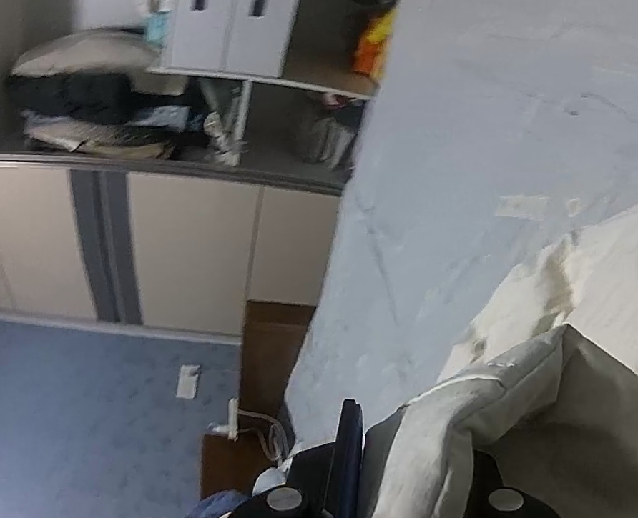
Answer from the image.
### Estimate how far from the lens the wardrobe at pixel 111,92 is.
132 cm

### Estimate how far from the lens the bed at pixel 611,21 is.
24 cm

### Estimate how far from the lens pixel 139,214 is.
166 cm

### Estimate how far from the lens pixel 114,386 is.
191 cm

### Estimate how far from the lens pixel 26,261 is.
177 cm

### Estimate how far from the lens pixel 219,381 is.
204 cm

